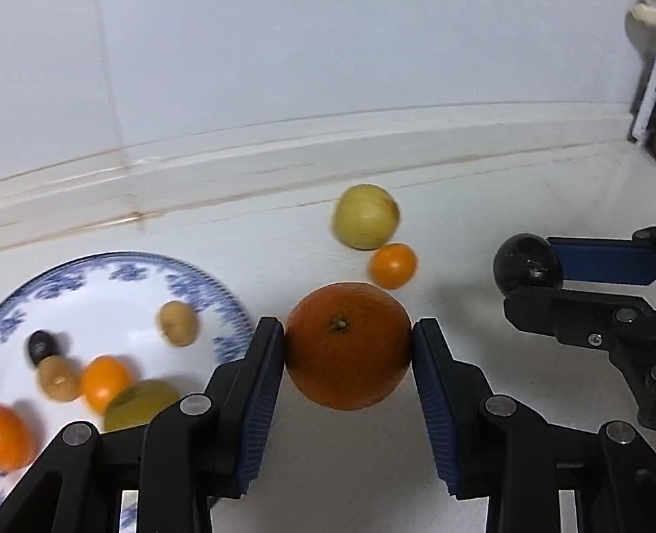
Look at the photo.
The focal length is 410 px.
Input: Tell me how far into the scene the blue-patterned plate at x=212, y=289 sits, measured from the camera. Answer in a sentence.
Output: Along the camera's viewing axis, the blue-patterned plate at x=212, y=289 is 26.4 centimetres out.
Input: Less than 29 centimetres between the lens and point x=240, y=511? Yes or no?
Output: yes
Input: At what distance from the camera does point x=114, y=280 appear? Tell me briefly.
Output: The z-distance from the camera to point x=114, y=280 is 27.0 centimetres.
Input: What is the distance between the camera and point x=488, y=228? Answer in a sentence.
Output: The distance from the camera to point x=488, y=228 comes out to 34.2 centimetres.
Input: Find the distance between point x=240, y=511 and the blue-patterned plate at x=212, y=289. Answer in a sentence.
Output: A string stretched from point x=240, y=511 to the blue-patterned plate at x=212, y=289 would measure 14.2 centimetres.
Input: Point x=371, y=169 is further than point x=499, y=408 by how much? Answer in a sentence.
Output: The depth gap between point x=499, y=408 and the farther point x=371, y=169 is 31.6 centimetres.
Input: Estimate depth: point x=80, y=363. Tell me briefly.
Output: The image puts point x=80, y=363 at a depth of 22.3 centimetres.
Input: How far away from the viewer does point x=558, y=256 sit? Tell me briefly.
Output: The depth of point x=558, y=256 is 15.4 centimetres.
